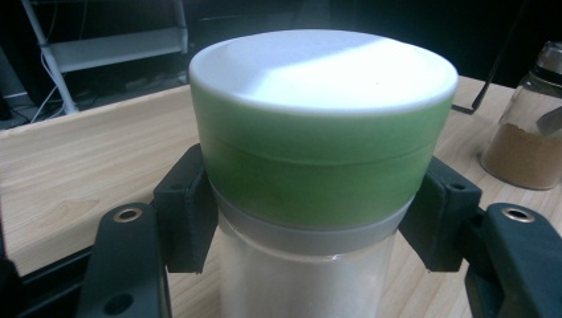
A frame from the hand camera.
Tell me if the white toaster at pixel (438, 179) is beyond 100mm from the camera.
No white toaster visible
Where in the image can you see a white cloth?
Not in view
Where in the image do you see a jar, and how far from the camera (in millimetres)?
(318, 164), 56mm
